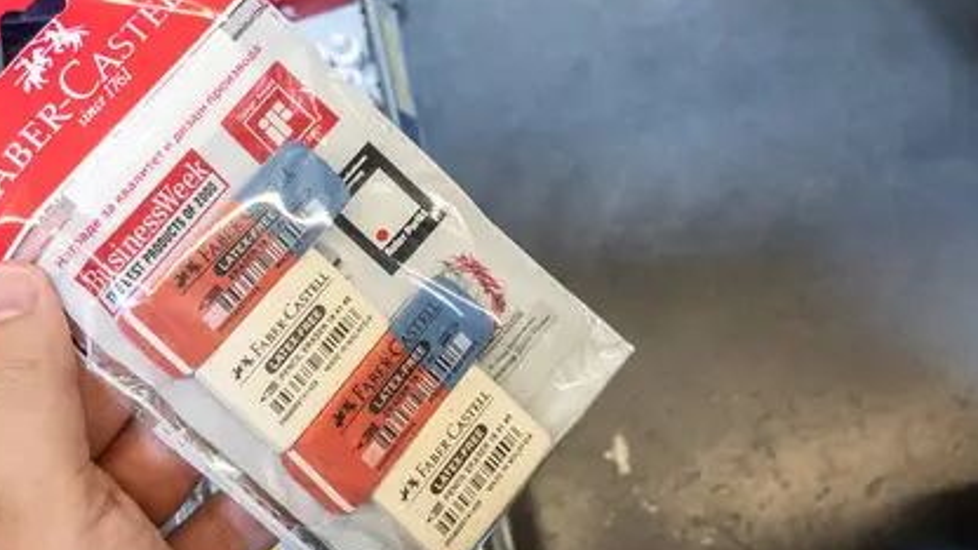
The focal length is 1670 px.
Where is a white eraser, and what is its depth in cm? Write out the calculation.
Position in the image: (464, 468)
Edge pixels: (417, 541), (508, 398)
Size in pixels = sqrt((508 - 417)^2 + (541 - 398)^2) = 169 px
True size: about 3.5 cm
Depth = focal length * true size / size in pixels = 1670 * 3.5 / 169 = 34.6 cm
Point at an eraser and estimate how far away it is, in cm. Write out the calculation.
Position in the image: (389, 396)
Edge pixels: (313, 494), (466, 299)
Size in pixels = sqrt((466 - 313)^2 + (494 - 299)^2) = 248 px
True size: about 5.0 cm
Depth = focal length * true size / size in pixels = 1670 * 5.0 / 248 = 33.7 cm
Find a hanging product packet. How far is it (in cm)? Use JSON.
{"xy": [245, 252], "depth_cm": 33.4}
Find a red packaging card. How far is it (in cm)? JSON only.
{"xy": [52, 78], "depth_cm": 33.4}
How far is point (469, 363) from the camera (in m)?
0.345
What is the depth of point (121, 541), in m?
0.333
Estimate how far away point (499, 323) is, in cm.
34.9
